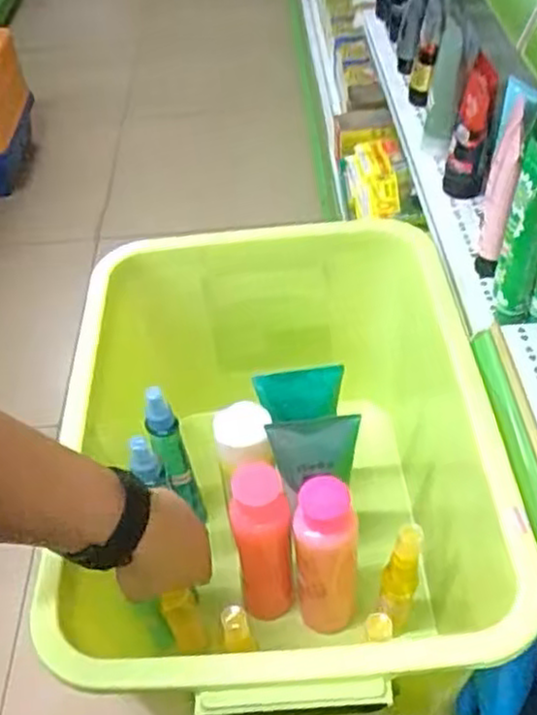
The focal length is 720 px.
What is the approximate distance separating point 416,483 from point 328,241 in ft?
1.061

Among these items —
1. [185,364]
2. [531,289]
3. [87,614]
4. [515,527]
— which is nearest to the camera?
[515,527]

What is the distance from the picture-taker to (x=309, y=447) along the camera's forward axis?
69.9 cm

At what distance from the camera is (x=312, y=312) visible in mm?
886

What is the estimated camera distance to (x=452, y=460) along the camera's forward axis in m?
0.877

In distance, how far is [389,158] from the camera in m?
1.518

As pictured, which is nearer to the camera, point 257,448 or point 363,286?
point 257,448

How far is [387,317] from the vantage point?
34.85 inches

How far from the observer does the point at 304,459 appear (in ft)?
2.325

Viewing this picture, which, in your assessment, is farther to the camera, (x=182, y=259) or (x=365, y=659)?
(x=182, y=259)

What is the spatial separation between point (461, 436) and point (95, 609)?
47.6 cm

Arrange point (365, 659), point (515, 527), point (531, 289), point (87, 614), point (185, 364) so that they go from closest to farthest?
1. point (365, 659)
2. point (515, 527)
3. point (531, 289)
4. point (87, 614)
5. point (185, 364)

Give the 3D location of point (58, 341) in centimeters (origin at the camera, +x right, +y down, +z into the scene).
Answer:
(-61.0, -4.6, 207.2)

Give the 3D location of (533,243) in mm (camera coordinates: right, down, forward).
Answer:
(238, -102, 658)

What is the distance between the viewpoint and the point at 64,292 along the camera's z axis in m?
1.954

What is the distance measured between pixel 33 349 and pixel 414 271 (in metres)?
1.518

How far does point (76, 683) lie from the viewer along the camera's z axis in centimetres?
47.7

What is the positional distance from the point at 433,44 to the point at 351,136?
0.583 metres

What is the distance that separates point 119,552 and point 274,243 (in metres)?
0.439

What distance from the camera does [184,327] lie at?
2.956 feet

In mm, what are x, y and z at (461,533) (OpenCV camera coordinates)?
(220, 201, 816)

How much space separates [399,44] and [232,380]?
582 mm

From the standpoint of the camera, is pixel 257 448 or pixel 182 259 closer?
pixel 257 448
